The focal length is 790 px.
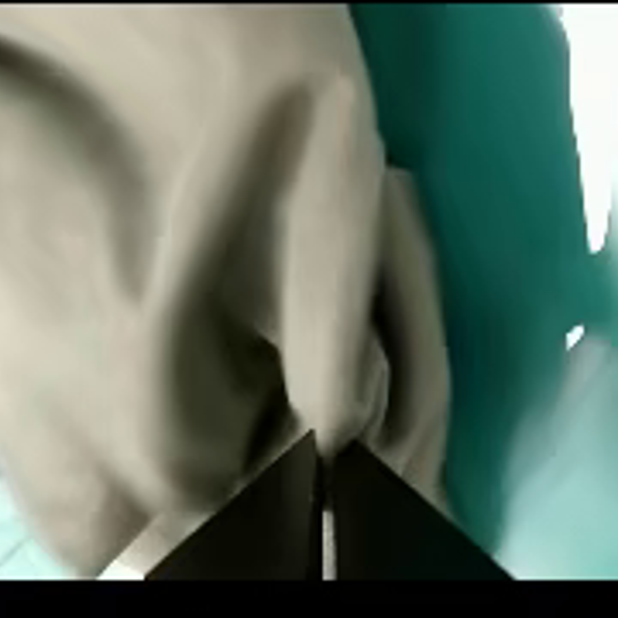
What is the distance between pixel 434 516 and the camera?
0.398 feet

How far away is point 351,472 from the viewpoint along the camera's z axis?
0.457 ft

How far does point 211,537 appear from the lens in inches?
4.50

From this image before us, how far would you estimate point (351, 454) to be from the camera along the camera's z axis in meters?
0.15

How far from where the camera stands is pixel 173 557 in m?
0.11

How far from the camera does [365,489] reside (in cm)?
13.1

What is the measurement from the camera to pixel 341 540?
12.0cm

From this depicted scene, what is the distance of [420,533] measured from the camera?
0.376 feet
